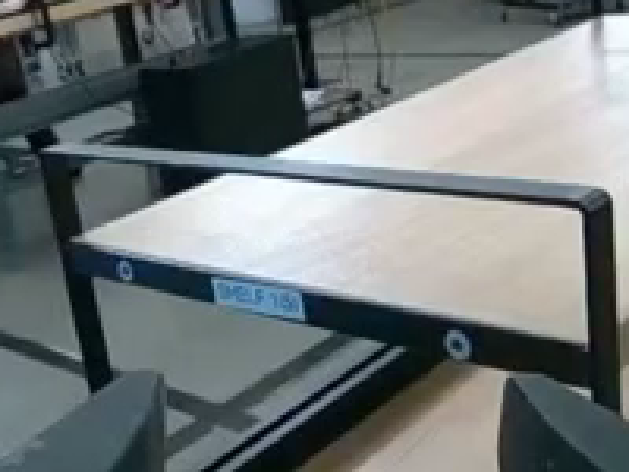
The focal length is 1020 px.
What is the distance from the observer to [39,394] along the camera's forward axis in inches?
81.35

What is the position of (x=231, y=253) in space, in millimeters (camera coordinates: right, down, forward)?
(-27, 6, 326)

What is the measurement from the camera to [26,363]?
223.3 cm

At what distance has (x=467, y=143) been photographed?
407mm

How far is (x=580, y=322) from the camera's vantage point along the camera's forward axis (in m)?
0.244

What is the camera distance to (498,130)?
16.57 inches

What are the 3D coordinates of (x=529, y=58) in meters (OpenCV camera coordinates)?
(0.112, -0.093, 0.543)

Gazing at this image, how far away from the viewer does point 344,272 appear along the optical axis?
0.297m

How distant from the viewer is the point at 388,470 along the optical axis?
46.5cm

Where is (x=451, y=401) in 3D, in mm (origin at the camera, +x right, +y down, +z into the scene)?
(67, 83, 513)

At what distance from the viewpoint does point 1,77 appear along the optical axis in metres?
2.992

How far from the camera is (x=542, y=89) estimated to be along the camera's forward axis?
47.7cm
